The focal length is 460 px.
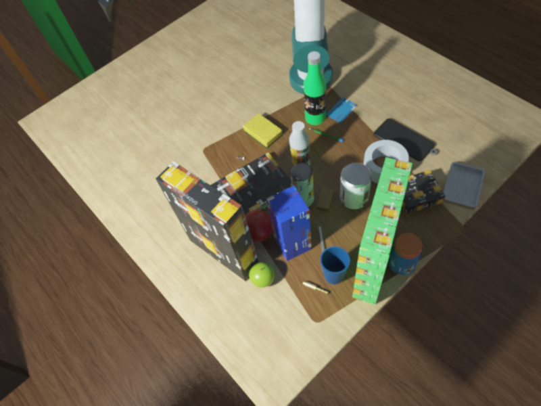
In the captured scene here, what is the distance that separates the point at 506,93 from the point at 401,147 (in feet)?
1.309

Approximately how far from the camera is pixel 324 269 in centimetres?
102.0

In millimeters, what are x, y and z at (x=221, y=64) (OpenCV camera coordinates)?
(-162, -456, 1520)

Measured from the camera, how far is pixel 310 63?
1.174m

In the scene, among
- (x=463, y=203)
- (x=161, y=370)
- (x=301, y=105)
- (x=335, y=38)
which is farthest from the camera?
(x=161, y=370)

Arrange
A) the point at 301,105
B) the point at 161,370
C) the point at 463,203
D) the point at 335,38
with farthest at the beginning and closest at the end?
the point at 161,370, the point at 335,38, the point at 301,105, the point at 463,203

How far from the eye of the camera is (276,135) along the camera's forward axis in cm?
131.6

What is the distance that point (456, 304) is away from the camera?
1.905 m

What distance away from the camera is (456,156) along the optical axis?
1.242 metres

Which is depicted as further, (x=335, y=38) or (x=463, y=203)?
(x=335, y=38)

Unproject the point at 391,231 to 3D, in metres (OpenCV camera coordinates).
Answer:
(0.222, 0.053, 0.850)

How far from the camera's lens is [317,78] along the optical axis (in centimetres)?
121.0

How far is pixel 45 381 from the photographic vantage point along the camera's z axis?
1912 mm

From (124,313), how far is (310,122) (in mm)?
1252

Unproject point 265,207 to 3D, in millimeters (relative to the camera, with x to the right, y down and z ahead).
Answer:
(-13, 12, 1219)

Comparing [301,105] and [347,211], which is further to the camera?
[301,105]

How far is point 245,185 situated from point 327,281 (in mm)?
341

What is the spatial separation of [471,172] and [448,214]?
14.5cm

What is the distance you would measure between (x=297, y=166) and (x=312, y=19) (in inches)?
15.92

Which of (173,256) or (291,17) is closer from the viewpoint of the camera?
(173,256)

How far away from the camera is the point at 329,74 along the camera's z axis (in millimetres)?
1398

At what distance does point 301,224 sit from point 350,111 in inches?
19.51

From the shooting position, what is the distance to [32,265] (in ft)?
7.223
